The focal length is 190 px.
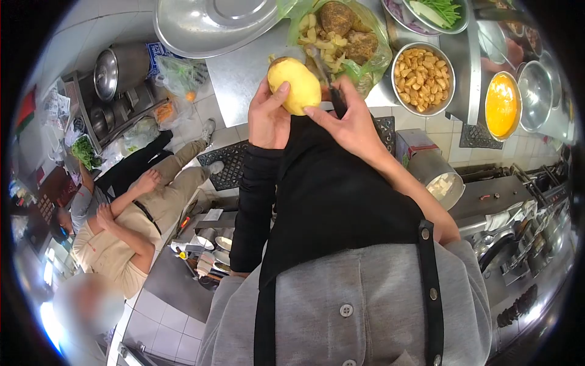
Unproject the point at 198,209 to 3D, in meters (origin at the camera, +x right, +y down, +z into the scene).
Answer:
(-1.003, 0.217, 1.711)

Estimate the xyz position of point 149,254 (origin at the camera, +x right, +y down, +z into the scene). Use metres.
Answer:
(-0.720, 0.324, 0.658)

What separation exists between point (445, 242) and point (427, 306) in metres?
0.228

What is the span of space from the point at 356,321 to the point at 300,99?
29.8 centimetres

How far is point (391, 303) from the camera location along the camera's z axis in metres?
0.142

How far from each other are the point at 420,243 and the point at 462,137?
1.708m

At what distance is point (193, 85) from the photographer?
101.4cm

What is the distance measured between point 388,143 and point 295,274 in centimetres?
141.7

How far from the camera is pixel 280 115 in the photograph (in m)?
0.317

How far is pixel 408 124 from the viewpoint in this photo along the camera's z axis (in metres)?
1.207

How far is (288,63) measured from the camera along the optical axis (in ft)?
0.840

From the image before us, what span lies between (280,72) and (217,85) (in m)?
0.261

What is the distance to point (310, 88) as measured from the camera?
267 millimetres

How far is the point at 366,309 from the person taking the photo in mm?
141

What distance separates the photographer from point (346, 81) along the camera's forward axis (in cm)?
24.7

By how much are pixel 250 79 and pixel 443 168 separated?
0.996m

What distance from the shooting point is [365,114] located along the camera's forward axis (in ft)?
0.843

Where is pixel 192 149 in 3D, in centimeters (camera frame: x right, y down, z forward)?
(-83.4, -30.1, 131.0)
